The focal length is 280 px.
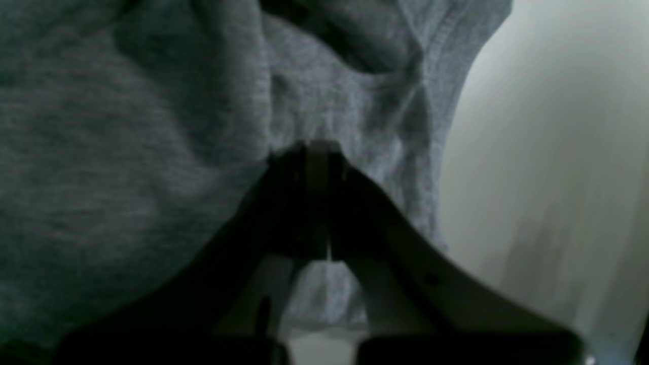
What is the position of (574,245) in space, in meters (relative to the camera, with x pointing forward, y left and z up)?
(0.215, -0.195, -0.049)

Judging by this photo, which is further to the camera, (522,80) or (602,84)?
(602,84)

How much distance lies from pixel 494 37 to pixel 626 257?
271mm

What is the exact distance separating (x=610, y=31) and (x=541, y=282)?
0.621 feet

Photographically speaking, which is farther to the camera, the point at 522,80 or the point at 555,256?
the point at 555,256

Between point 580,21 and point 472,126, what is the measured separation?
12.0cm

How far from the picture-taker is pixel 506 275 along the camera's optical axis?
183 mm

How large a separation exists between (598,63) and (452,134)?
0.502ft

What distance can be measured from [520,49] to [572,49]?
2.18 inches

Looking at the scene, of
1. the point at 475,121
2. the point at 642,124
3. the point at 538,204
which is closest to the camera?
the point at 475,121

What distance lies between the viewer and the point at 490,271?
0.573 feet

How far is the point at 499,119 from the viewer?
6.21 inches

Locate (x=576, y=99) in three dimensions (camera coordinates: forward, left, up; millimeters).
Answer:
(189, -172, 57)

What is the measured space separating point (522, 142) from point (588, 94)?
80mm

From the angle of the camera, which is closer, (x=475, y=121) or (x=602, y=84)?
(x=475, y=121)

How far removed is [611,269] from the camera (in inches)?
9.75

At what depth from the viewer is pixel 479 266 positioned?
169 mm

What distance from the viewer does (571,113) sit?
0.188 metres

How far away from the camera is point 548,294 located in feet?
0.685

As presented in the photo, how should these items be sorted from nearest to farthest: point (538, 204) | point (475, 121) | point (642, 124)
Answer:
point (475, 121) → point (538, 204) → point (642, 124)

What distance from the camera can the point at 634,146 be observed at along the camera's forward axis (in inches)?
9.30

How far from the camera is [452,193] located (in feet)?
0.492

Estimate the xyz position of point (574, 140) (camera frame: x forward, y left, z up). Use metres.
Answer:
(0.194, -0.176, 0.030)
